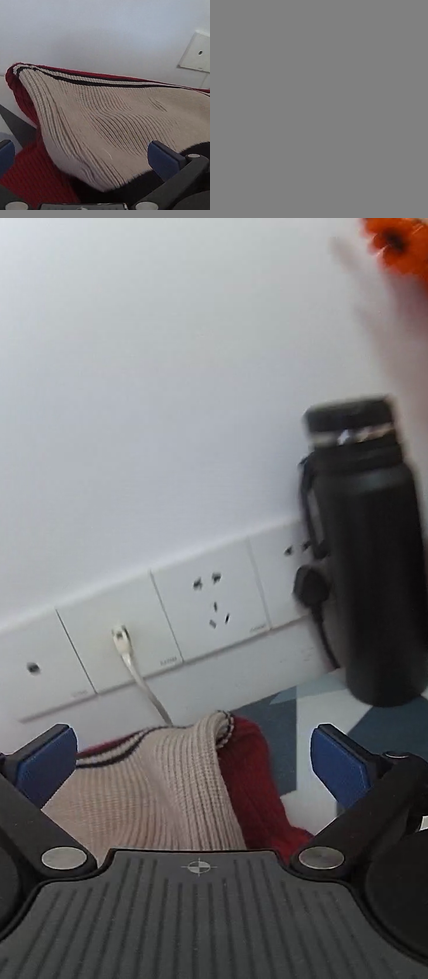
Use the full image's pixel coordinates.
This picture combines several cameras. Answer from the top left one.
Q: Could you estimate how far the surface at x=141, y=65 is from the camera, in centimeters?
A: I'd say 42.4cm.
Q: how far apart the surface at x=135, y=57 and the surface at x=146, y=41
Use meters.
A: Around 0.035m.
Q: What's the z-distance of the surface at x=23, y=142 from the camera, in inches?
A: Estimated at 10.4in.
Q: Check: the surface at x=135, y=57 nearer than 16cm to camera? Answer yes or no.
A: No.
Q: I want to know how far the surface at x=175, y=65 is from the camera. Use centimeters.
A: Roughly 45.1cm.
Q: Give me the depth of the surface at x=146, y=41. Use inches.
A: I'd estimate 15.3in.
